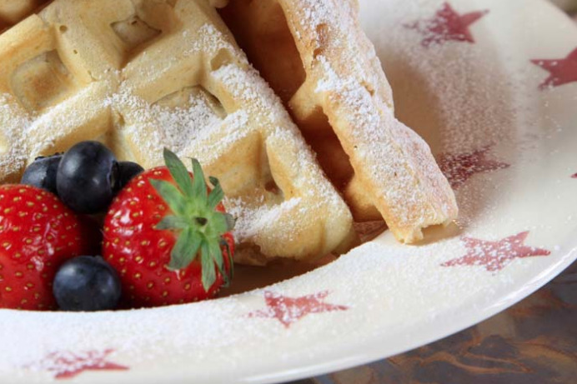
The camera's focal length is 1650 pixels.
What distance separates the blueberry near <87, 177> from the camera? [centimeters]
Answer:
Estimated at 36.3cm.
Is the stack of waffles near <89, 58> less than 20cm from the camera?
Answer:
No.
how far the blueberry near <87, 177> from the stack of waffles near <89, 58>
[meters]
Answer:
Looks like 0.038m.
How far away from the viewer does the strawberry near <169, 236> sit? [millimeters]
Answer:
349mm.
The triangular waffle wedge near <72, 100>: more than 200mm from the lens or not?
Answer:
Yes.
